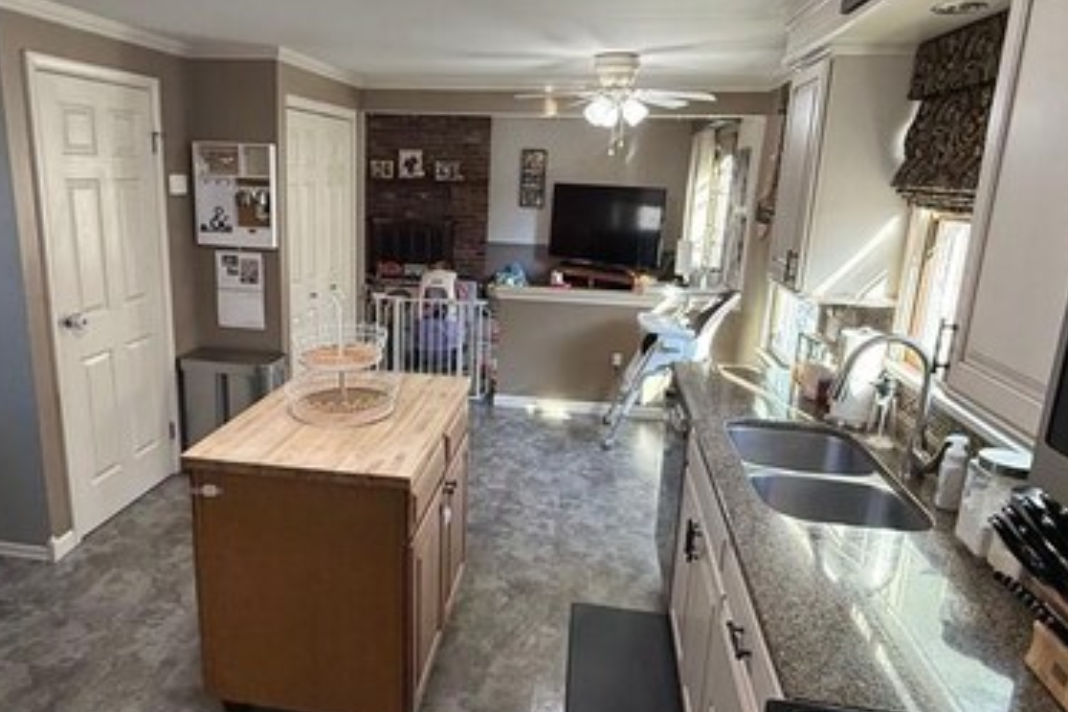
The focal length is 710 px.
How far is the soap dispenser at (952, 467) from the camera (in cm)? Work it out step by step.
Endpoints: (960, 432), (941, 511)
True size ~ 20.2 cm
Size in the image = sqrt((960 - 941)**2 + (511 - 432)**2) = 81 px
Depth = focal length * true size / size in the image = 710 * 20.2 / 81 = 177.1 cm
